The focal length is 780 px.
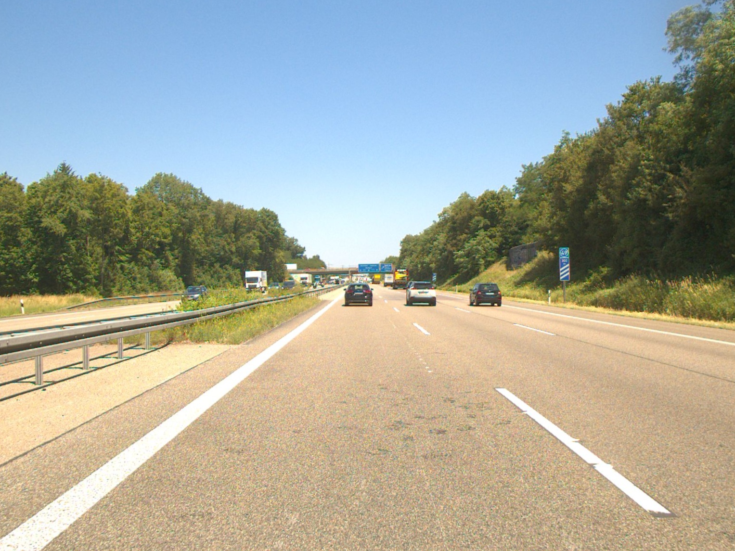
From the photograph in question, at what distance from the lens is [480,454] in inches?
270

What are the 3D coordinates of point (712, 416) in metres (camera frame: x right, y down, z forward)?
(3.98, 1.55, 8.90)

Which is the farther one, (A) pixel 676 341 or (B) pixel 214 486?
(A) pixel 676 341

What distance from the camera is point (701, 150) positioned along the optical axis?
145 feet

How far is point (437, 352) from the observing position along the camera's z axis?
16773 millimetres

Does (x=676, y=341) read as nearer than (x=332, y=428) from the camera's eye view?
No

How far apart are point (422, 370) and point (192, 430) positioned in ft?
20.2

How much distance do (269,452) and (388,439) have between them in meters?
1.23

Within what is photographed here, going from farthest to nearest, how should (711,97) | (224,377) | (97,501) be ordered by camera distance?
(711,97)
(224,377)
(97,501)

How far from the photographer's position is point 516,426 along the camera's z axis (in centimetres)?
820

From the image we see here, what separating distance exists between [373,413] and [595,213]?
55.3 m

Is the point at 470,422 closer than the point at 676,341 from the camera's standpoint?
Yes

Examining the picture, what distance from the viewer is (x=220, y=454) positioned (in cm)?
687

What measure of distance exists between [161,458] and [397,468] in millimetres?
2025

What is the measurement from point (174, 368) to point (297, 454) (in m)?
7.16

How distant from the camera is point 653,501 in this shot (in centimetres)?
542

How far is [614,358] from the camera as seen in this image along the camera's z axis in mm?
15651

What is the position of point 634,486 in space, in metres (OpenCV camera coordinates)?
(2.02, 1.52, 5.84)

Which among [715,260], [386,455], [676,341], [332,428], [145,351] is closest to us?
[386,455]

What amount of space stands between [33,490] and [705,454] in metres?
5.59

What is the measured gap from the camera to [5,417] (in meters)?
8.67

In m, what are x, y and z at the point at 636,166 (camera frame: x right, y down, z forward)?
(18.07, -7.02, 51.98)

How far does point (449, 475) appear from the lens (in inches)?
243
